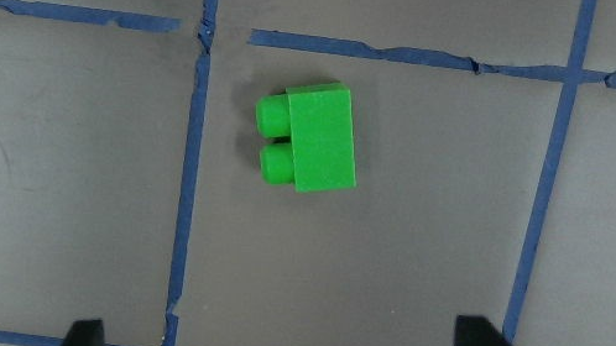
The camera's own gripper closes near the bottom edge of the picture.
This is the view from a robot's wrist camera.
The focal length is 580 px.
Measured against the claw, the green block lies right.
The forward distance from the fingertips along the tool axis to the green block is one hundred ninety-five millimetres.
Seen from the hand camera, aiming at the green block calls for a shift up.
